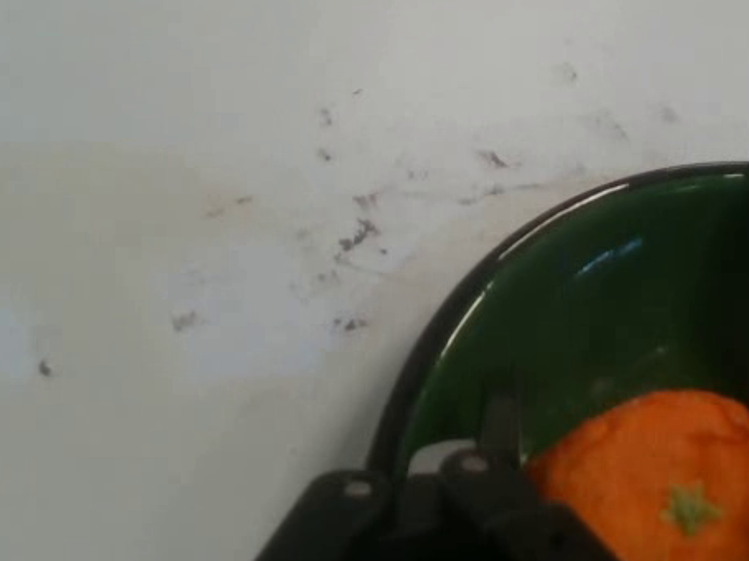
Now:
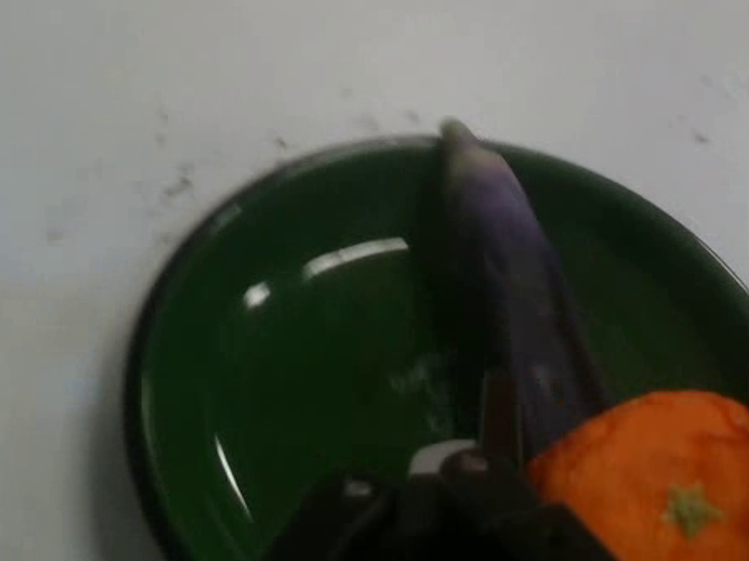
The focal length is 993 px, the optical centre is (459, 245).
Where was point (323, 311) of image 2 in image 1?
hidden
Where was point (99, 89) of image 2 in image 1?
[230, 76]
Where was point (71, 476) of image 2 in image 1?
out of view
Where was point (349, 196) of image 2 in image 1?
[630, 262]
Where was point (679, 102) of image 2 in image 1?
out of view
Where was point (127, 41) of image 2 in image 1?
[263, 0]
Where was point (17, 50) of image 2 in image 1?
[107, 12]
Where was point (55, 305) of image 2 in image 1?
[193, 451]
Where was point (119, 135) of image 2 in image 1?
[266, 151]
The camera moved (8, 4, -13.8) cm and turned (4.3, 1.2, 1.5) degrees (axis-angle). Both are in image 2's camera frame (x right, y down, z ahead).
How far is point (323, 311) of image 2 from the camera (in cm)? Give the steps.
Same point in image 1: hidden, so can't triangulate
Depth by eye ≈ 36.2 cm
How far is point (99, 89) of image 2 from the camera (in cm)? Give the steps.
Same point in image 1: (230, 76)
Lens distortion: small
Without the rotation = (230, 76) rotated by (-4.3, -1.2, -1.5) degrees = (207, 157)
Shift in x = 207 − 99 = 108 px
Pixels from centre = 207 − 459 = -252 px
Depth = (focal length × move right − pixels from centre × move ahead) ÷ shift = (993 × 8 − (-252) × (-13.8)) ÷ 108 = (7944 − 3477.6) ÷ 108 = 4466.4 ÷ 108 = 41.4 cm
